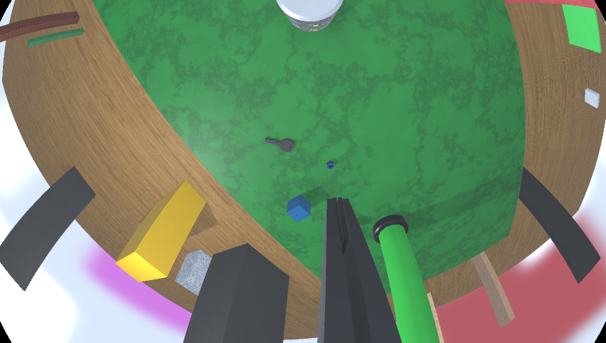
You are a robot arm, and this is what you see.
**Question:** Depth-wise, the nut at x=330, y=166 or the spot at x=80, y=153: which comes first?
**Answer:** Looks like the nut at x=330, y=166.

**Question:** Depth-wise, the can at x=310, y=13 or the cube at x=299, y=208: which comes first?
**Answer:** Looks like the can.

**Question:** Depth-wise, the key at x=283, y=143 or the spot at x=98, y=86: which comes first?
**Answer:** Looks like the key at x=283, y=143.

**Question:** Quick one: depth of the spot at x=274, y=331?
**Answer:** Somewhere near 1460 millimeters.

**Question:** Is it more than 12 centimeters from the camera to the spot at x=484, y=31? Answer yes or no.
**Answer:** Yes.

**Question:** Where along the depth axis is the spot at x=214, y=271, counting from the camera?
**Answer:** That's 1711 millimeters.

